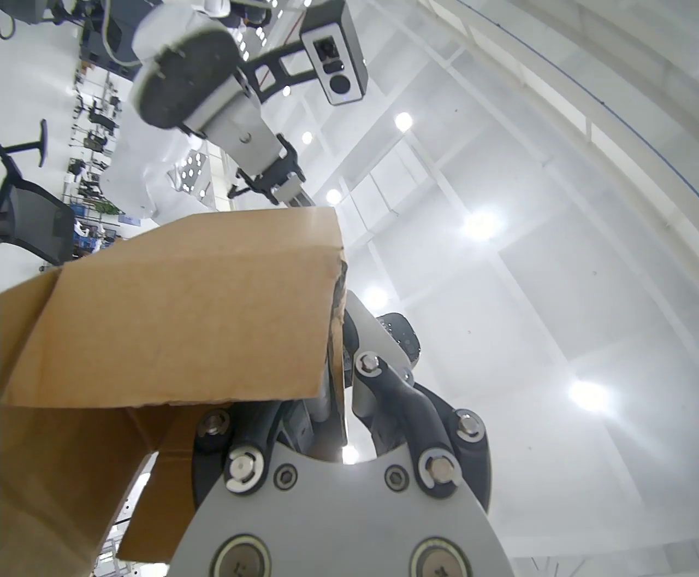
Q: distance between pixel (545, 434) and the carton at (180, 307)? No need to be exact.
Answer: It's about 570 cm.
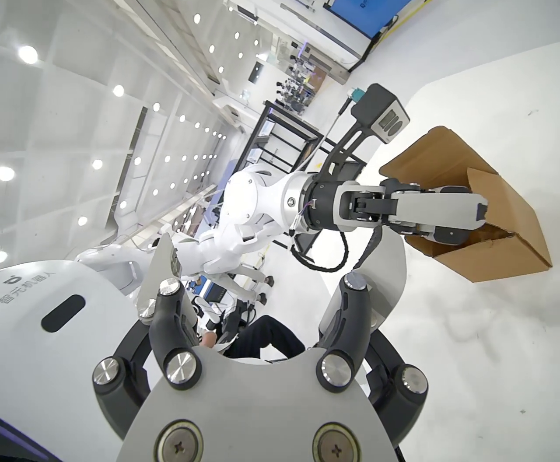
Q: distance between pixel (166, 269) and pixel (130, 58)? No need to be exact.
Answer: It's about 461 cm.
